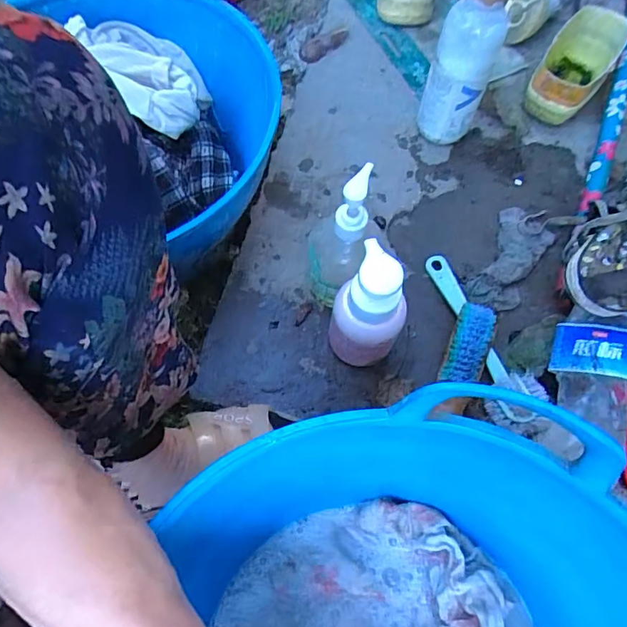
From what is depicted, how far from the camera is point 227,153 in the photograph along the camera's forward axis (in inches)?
25.70

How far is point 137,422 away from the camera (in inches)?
14.50

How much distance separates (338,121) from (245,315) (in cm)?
30.3

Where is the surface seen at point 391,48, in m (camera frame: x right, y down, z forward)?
(0.109, -0.372, 0.741)

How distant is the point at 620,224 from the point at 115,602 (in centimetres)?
50.1

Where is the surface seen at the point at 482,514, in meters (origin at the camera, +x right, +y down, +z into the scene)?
(0.137, 0.165, 0.402)

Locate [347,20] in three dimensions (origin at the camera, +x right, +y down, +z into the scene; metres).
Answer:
(0.048, -0.429, 0.775)

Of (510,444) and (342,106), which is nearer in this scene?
(510,444)

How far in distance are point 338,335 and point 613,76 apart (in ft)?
1.640

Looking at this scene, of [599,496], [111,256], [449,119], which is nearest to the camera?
[111,256]

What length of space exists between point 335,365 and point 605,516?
0.279 metres

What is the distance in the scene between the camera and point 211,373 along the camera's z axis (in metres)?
0.531

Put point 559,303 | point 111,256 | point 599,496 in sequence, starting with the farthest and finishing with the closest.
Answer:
1. point 559,303
2. point 599,496
3. point 111,256

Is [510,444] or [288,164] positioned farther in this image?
[288,164]

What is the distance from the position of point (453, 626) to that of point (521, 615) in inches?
2.71

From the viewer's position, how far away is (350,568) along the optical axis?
0.417m

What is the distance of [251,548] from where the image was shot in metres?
0.412

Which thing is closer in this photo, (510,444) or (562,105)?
(510,444)

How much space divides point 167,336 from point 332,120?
1.502ft

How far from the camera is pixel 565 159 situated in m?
0.667

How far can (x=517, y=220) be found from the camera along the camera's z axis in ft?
2.019

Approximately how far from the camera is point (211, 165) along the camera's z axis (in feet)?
2.065

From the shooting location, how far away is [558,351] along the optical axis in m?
0.505
